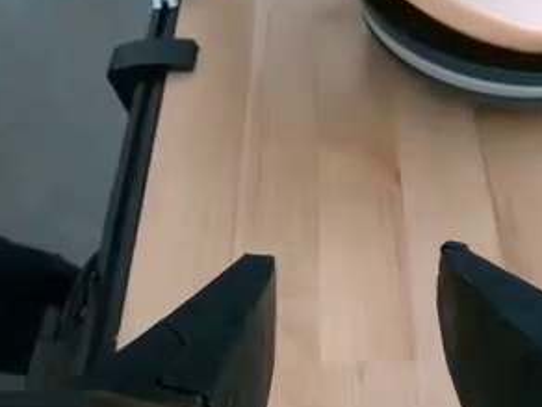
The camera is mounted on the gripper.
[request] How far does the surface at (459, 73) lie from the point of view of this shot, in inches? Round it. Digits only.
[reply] 12
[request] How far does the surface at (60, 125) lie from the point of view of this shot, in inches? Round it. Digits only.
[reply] 61
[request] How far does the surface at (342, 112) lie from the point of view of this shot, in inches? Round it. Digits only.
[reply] 14
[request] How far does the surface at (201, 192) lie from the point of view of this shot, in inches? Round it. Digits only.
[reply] 14
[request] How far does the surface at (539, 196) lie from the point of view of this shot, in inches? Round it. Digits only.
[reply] 12
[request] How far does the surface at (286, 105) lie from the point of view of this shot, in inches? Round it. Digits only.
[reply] 15
